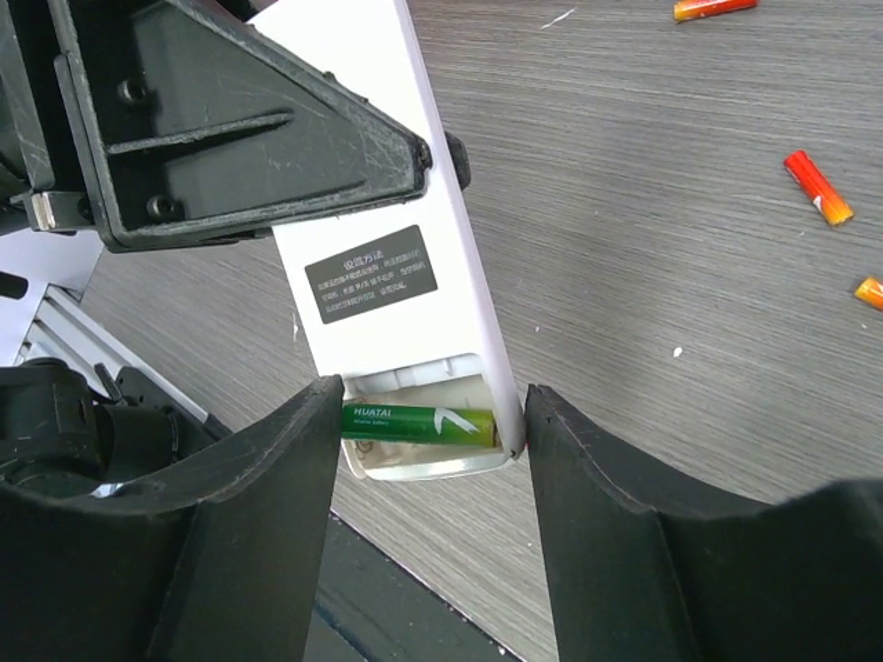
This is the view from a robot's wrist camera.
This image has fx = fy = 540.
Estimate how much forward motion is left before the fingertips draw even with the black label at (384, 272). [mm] Approximately 19 mm.
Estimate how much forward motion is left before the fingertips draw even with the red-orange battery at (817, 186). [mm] Approximately 140 mm.
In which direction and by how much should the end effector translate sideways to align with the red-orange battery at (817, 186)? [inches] My estimate is 7.3 in right.
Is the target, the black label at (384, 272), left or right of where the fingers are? Should be left.
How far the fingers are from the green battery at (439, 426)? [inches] Close to 0.5 in.
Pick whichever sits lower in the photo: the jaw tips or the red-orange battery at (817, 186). The jaw tips are lower in the photo.
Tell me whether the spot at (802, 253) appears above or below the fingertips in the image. In the image, the spot at (802, 253) is above the fingertips.
